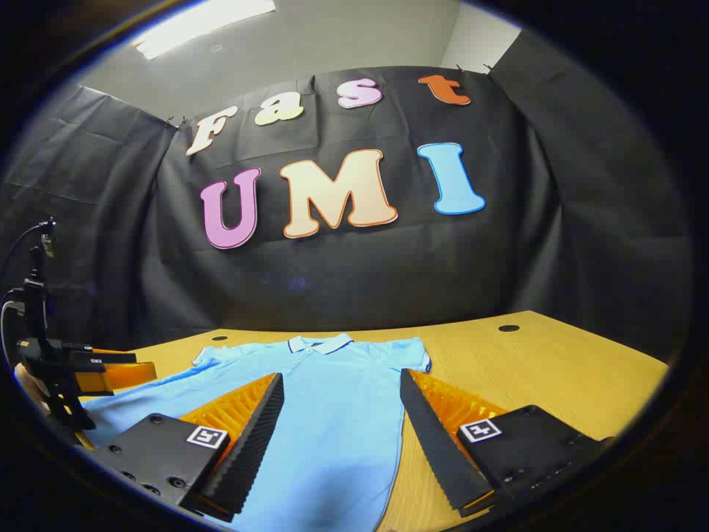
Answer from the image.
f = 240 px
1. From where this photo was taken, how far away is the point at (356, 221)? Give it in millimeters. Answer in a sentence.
The range from the camera to the point at (356, 221) is 726 mm.
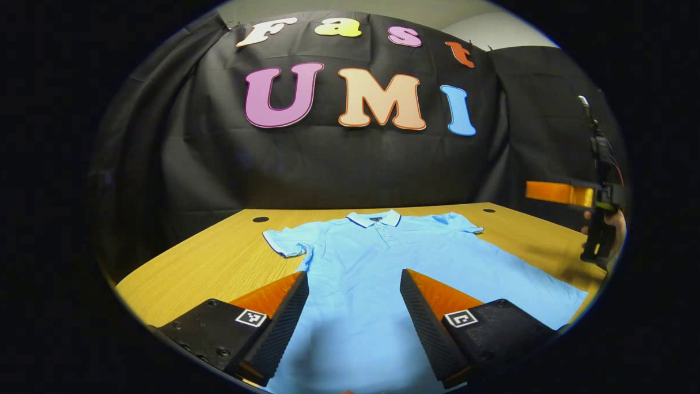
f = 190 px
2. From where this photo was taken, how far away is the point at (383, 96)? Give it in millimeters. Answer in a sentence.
The range from the camera to the point at (383, 96) is 588 mm.
